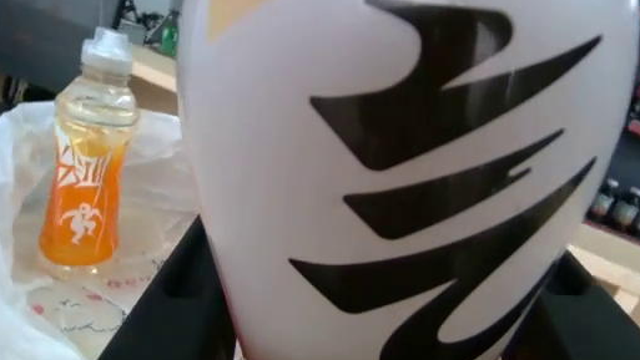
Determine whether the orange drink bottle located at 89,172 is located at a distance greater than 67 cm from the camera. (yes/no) no
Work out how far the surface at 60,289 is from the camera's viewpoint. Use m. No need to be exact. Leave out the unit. 0.37
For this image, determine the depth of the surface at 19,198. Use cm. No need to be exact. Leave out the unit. 36
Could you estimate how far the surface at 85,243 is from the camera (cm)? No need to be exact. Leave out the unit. 39
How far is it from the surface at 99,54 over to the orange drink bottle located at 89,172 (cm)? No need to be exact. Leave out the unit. 10
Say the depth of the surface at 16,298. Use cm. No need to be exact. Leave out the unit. 32
